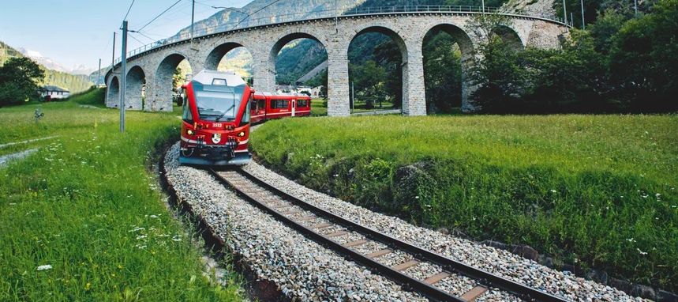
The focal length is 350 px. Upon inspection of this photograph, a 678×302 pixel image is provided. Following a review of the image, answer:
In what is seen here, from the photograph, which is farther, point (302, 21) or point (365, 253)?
point (302, 21)

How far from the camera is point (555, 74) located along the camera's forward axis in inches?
1002

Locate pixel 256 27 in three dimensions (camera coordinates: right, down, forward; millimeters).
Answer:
(-8241, -12401, 35562)

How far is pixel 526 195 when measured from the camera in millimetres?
6977

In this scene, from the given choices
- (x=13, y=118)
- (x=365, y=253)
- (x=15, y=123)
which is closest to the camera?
(x=365, y=253)

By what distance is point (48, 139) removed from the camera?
15578 millimetres

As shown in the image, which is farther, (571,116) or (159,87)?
(159,87)

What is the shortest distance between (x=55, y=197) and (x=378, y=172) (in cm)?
692

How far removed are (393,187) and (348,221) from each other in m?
2.13

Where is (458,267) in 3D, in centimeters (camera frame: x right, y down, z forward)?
(178, 174, 530)

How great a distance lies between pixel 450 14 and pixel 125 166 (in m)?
32.4

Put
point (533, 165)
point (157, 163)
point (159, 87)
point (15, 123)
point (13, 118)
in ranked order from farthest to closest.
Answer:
1. point (159, 87)
2. point (13, 118)
3. point (15, 123)
4. point (157, 163)
5. point (533, 165)

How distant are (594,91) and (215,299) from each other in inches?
1119

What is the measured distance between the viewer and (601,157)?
8609 mm

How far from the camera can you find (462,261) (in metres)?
5.69

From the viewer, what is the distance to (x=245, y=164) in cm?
1340

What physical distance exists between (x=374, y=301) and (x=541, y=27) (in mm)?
45592

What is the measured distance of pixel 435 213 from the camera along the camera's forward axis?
24.8 feet

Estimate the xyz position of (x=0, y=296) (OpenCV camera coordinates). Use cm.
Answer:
(-293, 126, 307)

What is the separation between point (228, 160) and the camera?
39.3ft

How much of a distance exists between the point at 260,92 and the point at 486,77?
715 inches

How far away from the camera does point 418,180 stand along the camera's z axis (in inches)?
330

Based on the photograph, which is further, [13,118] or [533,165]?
[13,118]
